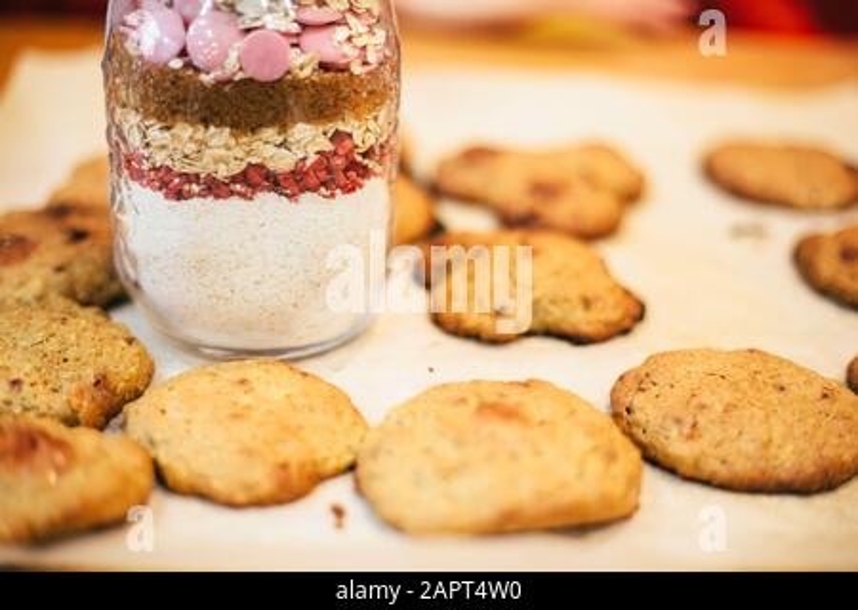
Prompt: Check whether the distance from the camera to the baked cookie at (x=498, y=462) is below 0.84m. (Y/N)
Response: Y

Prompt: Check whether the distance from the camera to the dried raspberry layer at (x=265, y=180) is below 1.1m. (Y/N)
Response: Y

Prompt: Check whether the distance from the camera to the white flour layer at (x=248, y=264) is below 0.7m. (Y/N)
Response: Y

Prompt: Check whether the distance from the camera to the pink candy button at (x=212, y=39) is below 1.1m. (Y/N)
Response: Y

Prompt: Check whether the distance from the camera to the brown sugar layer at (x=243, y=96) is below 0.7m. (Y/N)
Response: Y

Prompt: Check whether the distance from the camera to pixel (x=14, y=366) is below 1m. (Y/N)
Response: Y

